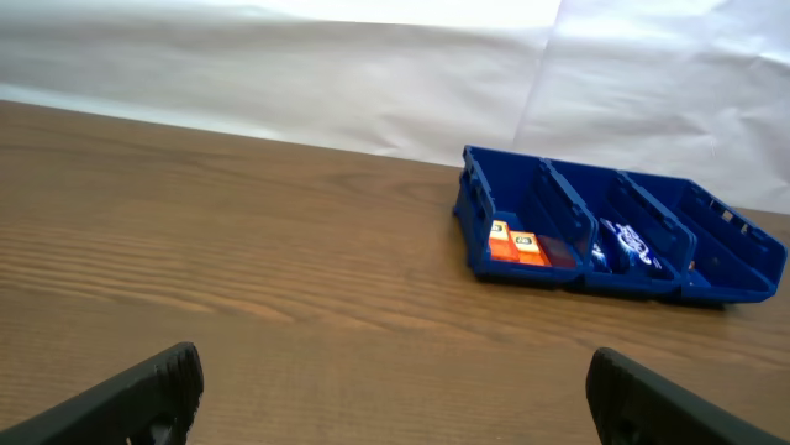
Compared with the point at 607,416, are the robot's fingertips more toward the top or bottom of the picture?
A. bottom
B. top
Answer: B.
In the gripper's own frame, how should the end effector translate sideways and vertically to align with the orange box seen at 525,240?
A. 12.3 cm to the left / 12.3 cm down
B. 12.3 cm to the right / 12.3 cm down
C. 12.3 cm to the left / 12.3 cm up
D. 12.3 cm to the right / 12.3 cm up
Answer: B.
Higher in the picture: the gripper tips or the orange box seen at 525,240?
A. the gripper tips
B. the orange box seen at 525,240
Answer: B.
